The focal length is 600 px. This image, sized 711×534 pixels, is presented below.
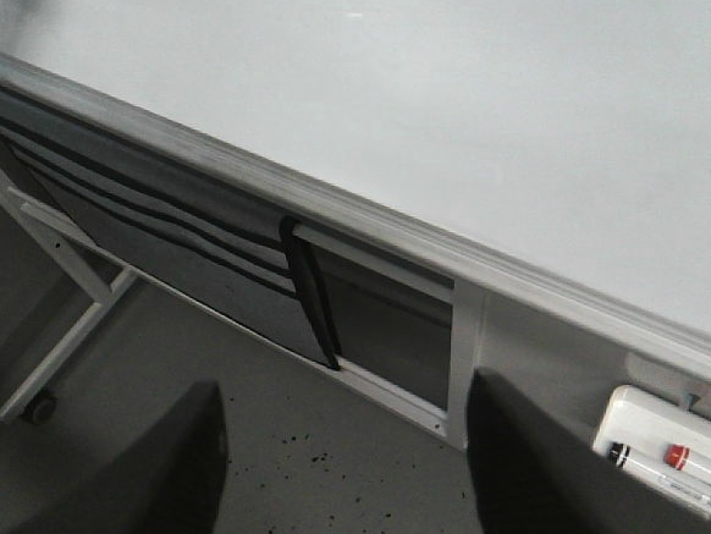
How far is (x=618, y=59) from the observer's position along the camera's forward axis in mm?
227

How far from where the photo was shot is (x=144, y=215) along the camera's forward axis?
57.6 centimetres

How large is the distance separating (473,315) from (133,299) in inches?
40.11

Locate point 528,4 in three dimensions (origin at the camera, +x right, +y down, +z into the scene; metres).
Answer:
(0.068, -0.103, 0.236)

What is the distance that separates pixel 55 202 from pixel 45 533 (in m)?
0.74

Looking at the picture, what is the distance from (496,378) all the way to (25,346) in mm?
1262

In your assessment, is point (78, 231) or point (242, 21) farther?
point (78, 231)

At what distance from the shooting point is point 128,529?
0.223 feet

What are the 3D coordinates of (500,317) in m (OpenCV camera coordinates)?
(0.092, 0.032, 0.382)

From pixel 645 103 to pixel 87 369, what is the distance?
1.20 meters

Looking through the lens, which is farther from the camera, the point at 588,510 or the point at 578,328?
the point at 578,328

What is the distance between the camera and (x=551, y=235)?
0.27 m

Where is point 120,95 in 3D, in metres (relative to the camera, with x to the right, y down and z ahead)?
(-0.144, -0.105, 0.364)

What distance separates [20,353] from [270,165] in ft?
3.49

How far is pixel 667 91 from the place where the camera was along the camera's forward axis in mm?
223

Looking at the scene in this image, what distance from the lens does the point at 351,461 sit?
1.05m

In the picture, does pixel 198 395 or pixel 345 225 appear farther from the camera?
pixel 345 225

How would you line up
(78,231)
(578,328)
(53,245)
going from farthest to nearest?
(53,245) > (78,231) > (578,328)

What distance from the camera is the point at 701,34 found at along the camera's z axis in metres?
0.21

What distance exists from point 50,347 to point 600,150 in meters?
1.20

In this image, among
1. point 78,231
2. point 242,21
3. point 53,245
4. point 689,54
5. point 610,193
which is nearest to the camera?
point 689,54

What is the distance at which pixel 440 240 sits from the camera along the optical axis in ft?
0.96

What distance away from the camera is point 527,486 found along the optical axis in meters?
0.09
